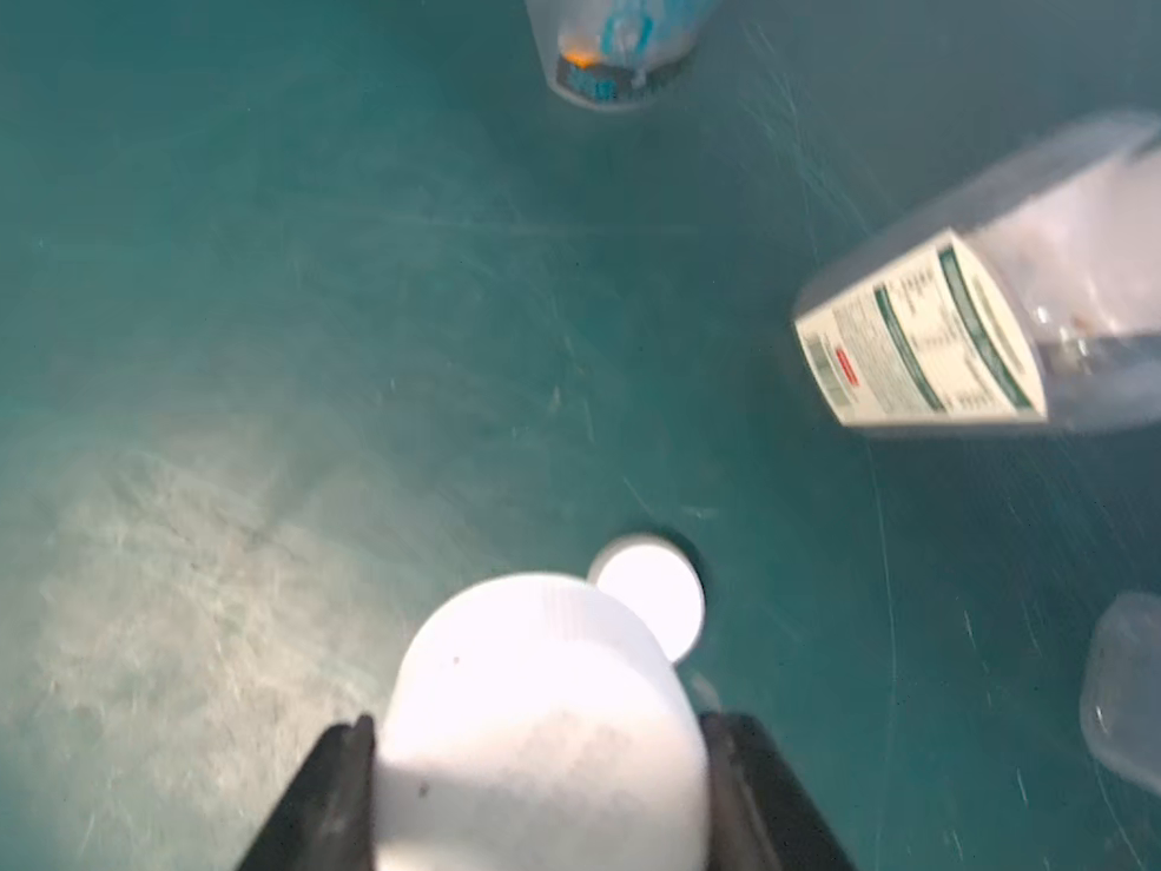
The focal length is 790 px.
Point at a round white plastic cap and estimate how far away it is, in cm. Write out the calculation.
Location: (538, 740)
Edges: (376, 789), (705, 789)
Apparent span = 705 - 376 = 329 px
Real span ≈ 3.4 cm
Distance from the camera = focal length × real span / apparent span = 790 × 3.4 / 329 = 8.2 cm
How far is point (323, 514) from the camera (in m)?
0.290
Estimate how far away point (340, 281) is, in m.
0.304
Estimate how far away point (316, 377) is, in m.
0.298
